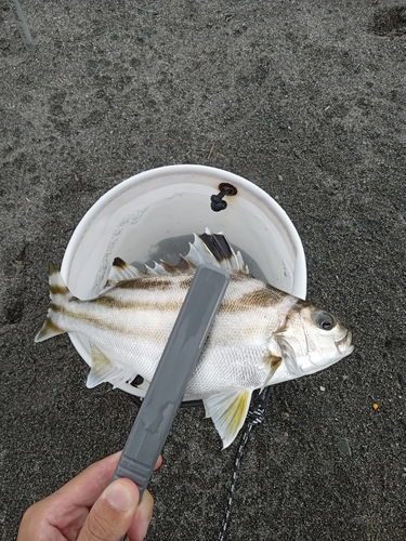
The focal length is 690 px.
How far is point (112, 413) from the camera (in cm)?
67.9
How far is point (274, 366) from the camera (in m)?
0.52
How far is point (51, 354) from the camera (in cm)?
69.0
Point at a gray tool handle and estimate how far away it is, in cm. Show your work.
Pixel: (172, 377)
Endpoints: (129, 478), (215, 268)
Apparent size = sqrt((215 - 129)^2 + (478 - 268)^2) = 227 px
True size ≈ 16.3 cm
Distance from the camera = focal length * true size / apparent size = 690 * 16.3 / 227 = 49.5 cm
